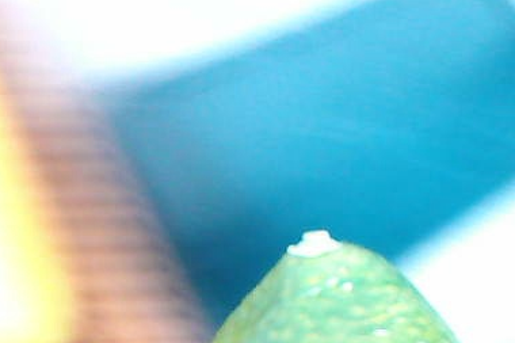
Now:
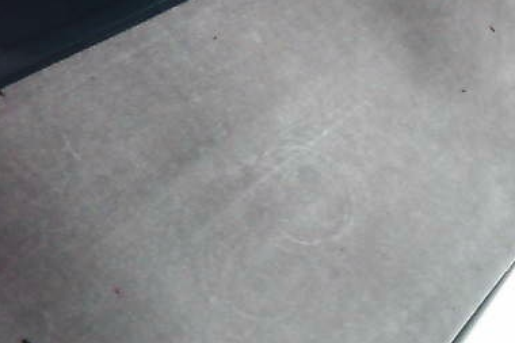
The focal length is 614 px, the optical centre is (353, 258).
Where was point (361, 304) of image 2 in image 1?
out of view
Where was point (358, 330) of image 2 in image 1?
out of view
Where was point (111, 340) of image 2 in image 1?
out of view
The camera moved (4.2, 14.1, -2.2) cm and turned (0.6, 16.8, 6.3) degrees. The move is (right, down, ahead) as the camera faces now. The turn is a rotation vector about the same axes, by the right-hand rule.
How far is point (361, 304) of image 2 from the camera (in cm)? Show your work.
In image 1: out of view, so can't triangulate
Depth by eye ~ 35.0 cm
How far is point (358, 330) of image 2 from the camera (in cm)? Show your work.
In image 1: out of view, so can't triangulate
Depth by eye ~ 34.4 cm
